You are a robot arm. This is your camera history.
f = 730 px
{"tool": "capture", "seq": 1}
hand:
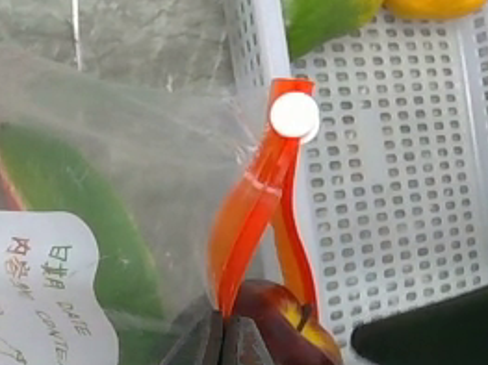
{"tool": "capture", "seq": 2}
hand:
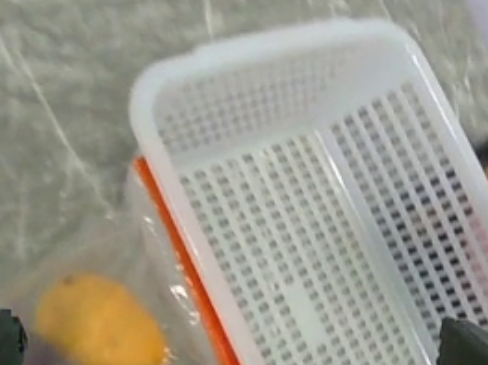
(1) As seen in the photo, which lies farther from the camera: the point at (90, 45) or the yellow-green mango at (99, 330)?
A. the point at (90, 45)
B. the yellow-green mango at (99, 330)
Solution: A
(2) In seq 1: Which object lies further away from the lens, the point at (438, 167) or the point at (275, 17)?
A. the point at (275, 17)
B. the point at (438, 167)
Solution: B
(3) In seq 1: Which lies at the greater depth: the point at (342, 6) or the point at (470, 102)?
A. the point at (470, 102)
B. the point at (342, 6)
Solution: A
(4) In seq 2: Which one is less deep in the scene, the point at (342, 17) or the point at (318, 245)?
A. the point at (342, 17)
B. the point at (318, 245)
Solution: B
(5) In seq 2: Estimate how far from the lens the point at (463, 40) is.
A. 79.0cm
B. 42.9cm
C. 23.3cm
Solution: A
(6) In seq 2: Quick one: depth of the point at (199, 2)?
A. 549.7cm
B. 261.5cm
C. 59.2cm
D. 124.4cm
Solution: C
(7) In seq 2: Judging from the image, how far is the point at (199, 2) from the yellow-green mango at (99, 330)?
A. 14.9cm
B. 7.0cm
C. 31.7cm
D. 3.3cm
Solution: C
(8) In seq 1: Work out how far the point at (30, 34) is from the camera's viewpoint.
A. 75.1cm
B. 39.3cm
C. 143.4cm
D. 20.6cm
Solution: B
